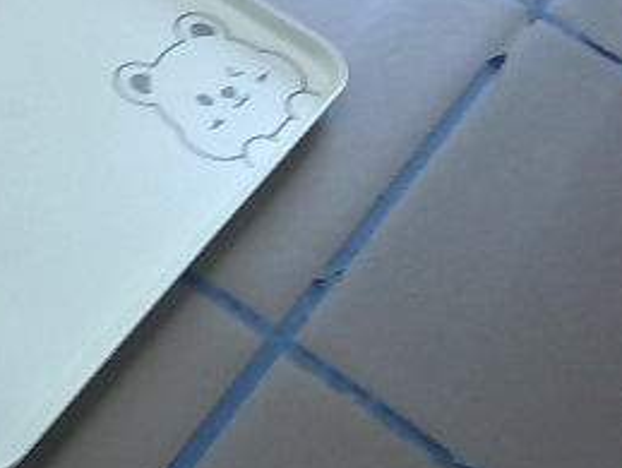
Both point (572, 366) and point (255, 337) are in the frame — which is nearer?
point (255, 337)

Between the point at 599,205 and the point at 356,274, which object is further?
the point at 599,205

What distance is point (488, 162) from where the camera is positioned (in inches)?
26.04

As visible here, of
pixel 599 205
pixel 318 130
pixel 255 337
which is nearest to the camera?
pixel 255 337

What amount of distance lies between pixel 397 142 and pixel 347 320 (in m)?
0.140

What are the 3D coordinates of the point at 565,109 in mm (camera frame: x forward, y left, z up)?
(722, -158, 78)

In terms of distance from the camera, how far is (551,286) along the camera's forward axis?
615 mm

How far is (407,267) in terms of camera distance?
1.915ft

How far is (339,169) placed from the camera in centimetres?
61.6

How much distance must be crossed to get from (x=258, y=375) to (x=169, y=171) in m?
0.123

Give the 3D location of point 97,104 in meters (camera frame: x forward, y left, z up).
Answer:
(0.584, 0.113, 0.069)

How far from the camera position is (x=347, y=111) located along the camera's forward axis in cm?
64.7

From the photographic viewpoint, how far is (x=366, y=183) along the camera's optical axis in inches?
24.24

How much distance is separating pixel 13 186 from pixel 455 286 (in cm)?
23.1

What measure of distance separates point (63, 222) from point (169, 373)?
0.304 ft

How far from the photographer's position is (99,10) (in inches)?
24.87

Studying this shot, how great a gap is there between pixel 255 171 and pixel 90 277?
12.1 centimetres

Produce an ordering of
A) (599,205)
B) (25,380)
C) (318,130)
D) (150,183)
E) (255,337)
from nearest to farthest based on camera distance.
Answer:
(25,380) < (255,337) < (150,183) < (318,130) < (599,205)

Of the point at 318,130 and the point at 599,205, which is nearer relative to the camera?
the point at 318,130

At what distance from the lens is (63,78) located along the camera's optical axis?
58.7 cm

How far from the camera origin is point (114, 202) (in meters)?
0.543

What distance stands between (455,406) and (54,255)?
0.203 m

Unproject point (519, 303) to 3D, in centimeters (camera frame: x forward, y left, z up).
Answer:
(59.8, -10.8, -3.7)
